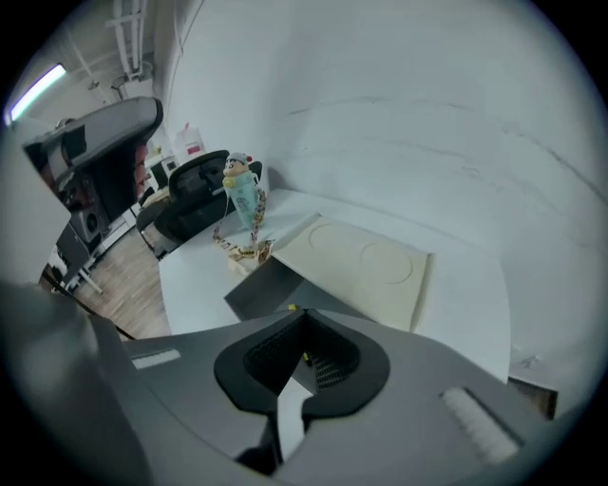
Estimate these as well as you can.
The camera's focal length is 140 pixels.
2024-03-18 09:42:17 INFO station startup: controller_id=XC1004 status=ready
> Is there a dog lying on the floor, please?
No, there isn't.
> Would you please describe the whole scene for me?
A gripper with a dark opening is in the foreground, facing a white table against a white wall. On the table are a cream-coloured box-like object with a dark grey side and a light teal item with a cartoon-like figure on top. Behind the table, to the left, are a black chair and a room with a wood-look floor and a bright ceiling light.
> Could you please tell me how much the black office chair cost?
Sorry, the photo can't show that.
> depth check: the surface at (419, 224) beyond the box at (272, 286)?
Yes.
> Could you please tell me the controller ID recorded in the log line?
The controller ID is XC1004.
